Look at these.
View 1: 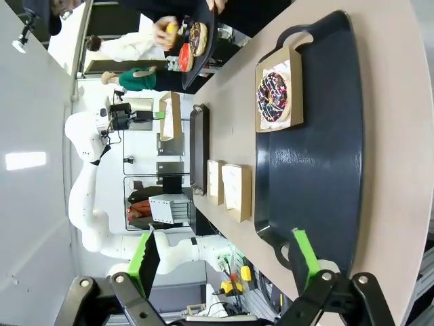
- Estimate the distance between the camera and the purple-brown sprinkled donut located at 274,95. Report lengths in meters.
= 0.42
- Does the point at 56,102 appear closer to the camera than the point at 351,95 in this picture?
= No.
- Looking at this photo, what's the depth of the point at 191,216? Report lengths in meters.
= 2.15
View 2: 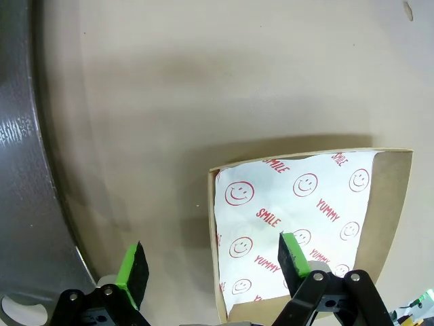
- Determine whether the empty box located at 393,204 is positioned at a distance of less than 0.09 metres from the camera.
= No.
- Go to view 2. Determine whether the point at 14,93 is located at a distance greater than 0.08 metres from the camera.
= Yes.
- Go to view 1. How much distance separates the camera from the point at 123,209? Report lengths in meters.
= 4.56
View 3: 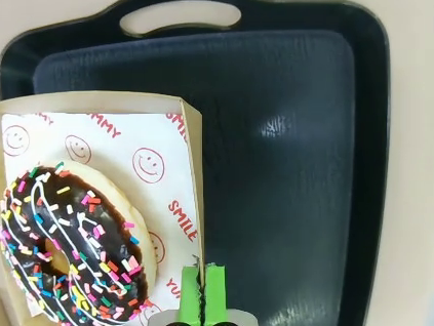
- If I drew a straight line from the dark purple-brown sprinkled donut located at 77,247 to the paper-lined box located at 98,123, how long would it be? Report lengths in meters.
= 0.06
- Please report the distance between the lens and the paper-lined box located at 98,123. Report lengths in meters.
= 0.16
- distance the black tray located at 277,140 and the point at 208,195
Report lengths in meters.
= 0.07
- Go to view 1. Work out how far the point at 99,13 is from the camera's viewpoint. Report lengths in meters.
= 3.73
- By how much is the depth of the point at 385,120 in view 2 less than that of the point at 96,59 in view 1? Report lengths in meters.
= 4.18
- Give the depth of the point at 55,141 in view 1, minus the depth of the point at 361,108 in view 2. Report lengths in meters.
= 3.16
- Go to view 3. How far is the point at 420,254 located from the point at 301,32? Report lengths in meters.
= 0.22
